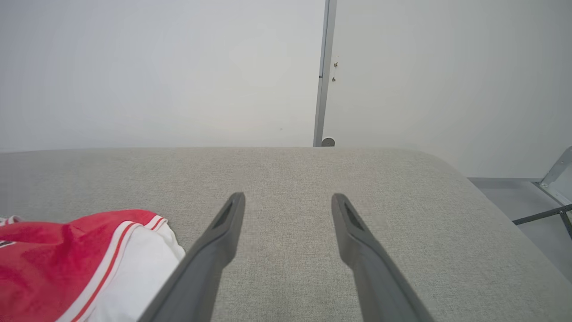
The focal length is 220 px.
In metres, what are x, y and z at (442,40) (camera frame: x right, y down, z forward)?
(0.406, -0.306, 0.547)

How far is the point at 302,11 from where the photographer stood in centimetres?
47.5

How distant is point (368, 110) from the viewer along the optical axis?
65.5 cm

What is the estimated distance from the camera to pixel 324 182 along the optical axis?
0.34 meters

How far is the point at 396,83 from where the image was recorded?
1.999 ft

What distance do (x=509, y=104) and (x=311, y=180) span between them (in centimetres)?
74.1

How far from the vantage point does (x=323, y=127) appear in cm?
68.9

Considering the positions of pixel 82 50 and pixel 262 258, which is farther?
pixel 82 50

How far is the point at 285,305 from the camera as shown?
197 millimetres

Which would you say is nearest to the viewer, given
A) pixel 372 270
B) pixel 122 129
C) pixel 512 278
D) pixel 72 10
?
pixel 372 270

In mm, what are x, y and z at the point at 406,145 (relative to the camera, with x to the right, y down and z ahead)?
(404, -46, 725)

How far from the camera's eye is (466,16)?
51.7 cm

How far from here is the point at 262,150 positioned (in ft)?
1.40

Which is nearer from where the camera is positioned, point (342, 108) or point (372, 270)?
point (372, 270)

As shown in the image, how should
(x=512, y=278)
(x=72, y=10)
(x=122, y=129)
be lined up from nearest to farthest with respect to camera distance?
(x=512, y=278)
(x=72, y=10)
(x=122, y=129)

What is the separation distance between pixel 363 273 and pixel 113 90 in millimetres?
719

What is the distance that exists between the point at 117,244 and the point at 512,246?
1.513ft

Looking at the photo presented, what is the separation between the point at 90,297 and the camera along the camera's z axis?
180 mm

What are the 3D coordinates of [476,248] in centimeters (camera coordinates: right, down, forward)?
(23.1, 10.8, 25.4)

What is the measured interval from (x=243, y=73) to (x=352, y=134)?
0.38 meters

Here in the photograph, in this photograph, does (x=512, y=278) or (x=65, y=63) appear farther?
(x=65, y=63)

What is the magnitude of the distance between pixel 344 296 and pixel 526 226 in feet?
2.99

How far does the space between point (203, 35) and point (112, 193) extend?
0.39m
